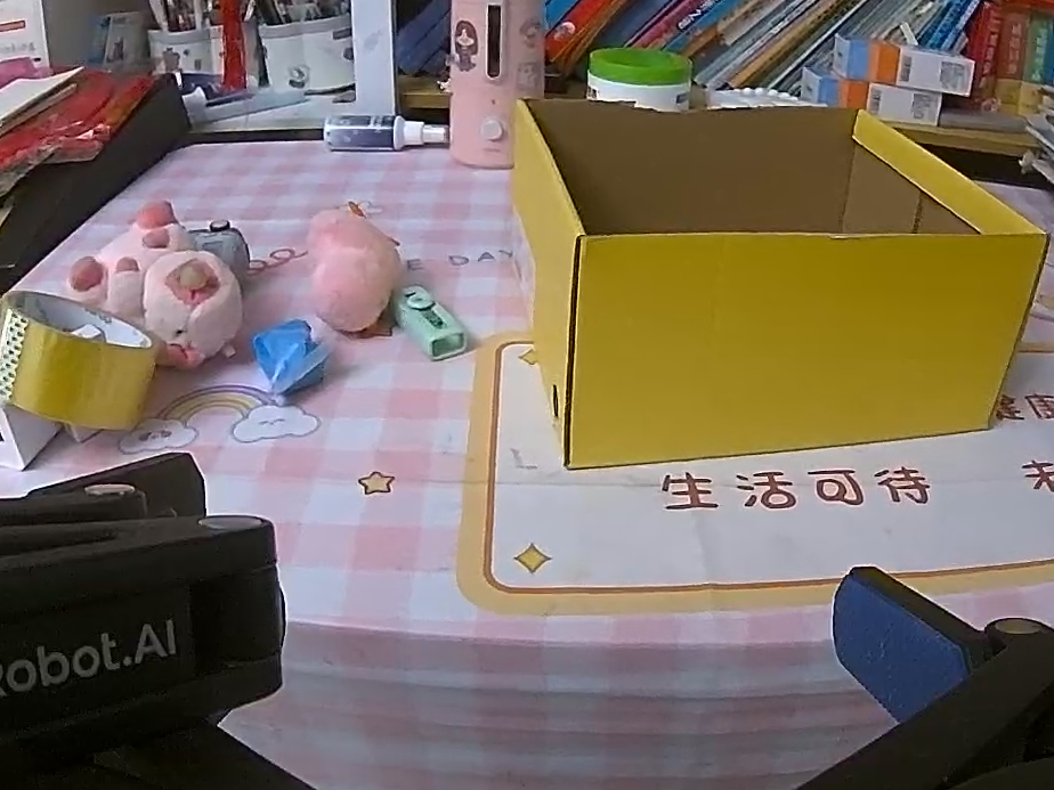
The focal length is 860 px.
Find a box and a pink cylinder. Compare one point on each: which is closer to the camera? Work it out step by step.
Box: at (759, 281), depth: about 36.1 cm
Pink cylinder: at (500, 33), depth: about 67.8 cm
Depths: 36.1 < 67.8
Closer: box
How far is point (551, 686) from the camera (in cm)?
32.2
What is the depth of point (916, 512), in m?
0.38
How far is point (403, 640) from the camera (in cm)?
31.5
